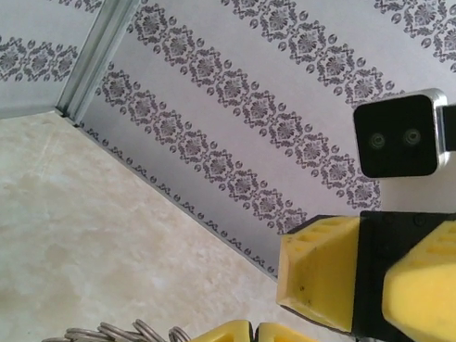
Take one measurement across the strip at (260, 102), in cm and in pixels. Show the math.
Actual size ≈ 6.8 cm
Endpoints: (245, 122), (269, 92)
Size in the image = √((269 - 245)² + (122 - 92)²) = 38 px
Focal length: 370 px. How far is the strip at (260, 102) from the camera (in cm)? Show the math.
Depth = focal length · actual size / size in the image = 370 · 6.8 / 38 = 66.2 cm
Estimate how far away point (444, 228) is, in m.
0.149
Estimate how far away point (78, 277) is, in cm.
39.6
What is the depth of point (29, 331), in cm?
32.0
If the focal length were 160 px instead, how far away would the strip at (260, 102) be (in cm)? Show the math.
Depth = focal length · actual size / size in the image = 160 · 6.8 / 38 = 28.6 cm
